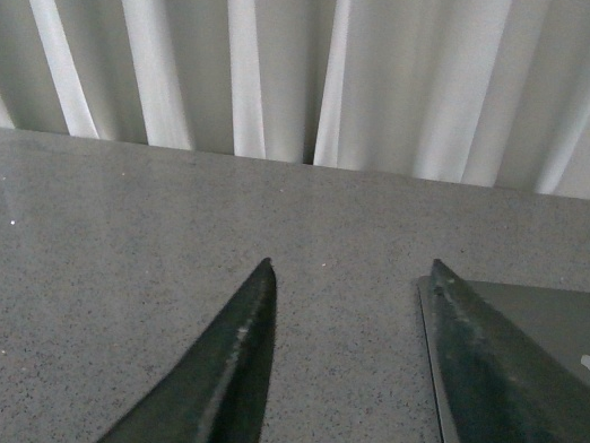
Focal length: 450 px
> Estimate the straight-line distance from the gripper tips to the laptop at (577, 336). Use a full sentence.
The laptop at (577, 336) is located 43.7 centimeters from the end effector's fingertips.
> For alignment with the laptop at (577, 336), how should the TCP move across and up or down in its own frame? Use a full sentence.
Move the gripper 25.5 centimeters to the right and 27.8 centimeters down.
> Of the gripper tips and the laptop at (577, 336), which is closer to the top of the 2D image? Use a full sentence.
The gripper tips are closer to the top edge than the laptop at (577, 336).
